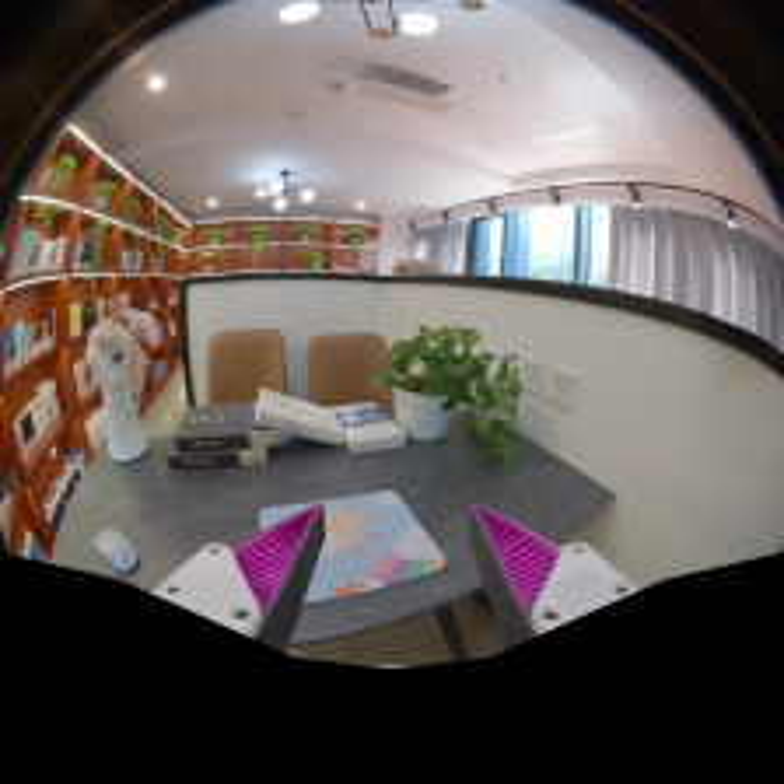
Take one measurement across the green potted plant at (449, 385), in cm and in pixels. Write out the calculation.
True size: about 31.4 cm
Endpoints: (386, 371), (515, 401)
Apparent size = sqrt((515 - 386)^2 + (401 - 371)^2) = 132 px
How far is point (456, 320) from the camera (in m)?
1.101
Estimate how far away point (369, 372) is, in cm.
141.6
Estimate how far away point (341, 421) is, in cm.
76.9
